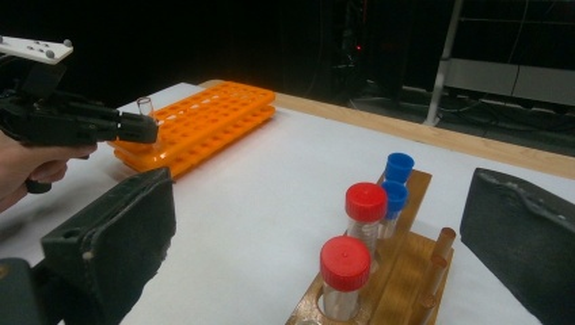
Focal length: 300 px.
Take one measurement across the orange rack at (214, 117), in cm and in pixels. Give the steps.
Physical size ≈ 24.1 cm
Edges: (130, 167), (255, 87)
Apparent size = √((255 - 130)² + (167 - 87)²) = 148 px
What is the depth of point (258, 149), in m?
0.44
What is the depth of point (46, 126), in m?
0.27
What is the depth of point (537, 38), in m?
1.46
